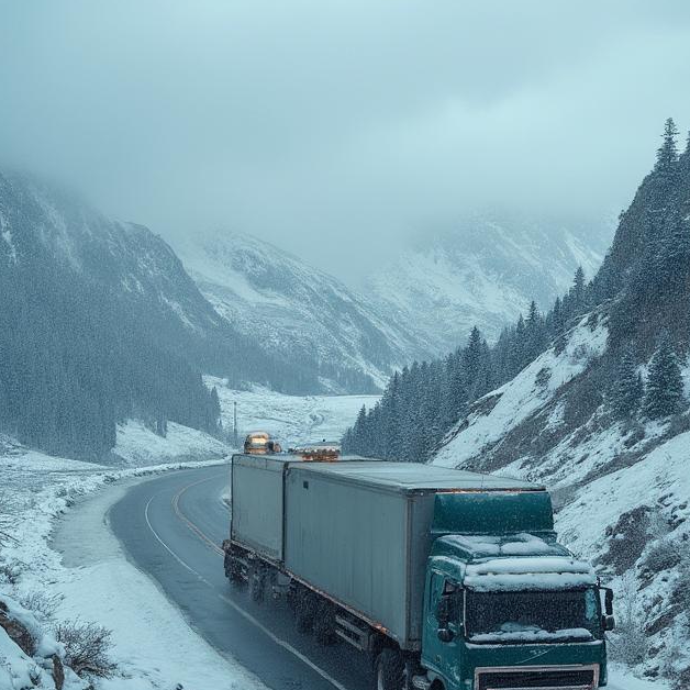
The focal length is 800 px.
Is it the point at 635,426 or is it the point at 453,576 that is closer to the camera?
the point at 453,576

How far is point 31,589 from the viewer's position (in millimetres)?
25726

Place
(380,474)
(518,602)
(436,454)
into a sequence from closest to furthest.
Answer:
(518,602) < (380,474) < (436,454)

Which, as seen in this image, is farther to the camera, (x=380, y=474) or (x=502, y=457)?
(x=502, y=457)

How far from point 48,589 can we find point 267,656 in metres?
11.4

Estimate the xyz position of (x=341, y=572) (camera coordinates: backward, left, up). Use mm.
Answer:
(-17268, 80, -4999)

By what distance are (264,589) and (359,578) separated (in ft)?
33.1

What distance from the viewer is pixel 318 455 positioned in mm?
23378

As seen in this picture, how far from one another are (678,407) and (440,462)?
2683 centimetres

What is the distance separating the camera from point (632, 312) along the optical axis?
6192 centimetres

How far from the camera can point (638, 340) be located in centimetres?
5834

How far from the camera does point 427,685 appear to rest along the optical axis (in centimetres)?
1310

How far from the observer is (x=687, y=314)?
2207 inches

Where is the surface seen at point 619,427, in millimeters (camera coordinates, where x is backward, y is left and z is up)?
(-46893, -16307, -4951)

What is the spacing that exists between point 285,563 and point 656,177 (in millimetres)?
68501

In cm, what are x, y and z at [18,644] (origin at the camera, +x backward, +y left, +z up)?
(-1180, 484, -444)

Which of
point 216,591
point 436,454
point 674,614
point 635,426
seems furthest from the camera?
point 436,454

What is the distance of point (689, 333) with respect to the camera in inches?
2130

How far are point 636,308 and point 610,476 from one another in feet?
94.4

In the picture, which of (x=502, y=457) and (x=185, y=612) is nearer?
(x=185, y=612)

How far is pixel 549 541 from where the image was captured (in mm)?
13797

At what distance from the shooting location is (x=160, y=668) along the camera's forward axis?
1630 cm

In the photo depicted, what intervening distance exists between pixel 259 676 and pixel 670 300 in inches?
1972
